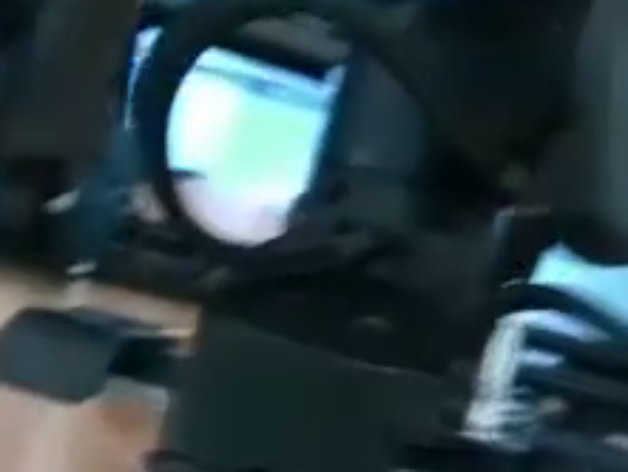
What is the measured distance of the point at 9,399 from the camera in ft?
2.247

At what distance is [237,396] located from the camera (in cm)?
24.0

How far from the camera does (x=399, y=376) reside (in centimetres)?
22.4

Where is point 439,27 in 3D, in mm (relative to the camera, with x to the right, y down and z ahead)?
(32, -51, 234)

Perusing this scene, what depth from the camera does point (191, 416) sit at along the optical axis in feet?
0.801

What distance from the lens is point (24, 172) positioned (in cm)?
74.9

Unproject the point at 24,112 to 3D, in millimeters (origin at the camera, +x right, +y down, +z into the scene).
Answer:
(-183, -78, 683)

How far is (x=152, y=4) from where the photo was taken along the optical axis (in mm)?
573

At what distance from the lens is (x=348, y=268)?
24.2cm

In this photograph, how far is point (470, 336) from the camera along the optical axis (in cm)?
22.4

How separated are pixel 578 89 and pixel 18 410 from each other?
56.3cm

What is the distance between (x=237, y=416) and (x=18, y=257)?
0.591 meters

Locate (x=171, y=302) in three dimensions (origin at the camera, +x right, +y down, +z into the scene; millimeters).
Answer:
(-111, 57, 802)

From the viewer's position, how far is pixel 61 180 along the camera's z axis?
74.6cm

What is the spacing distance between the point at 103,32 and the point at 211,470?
16.38 inches
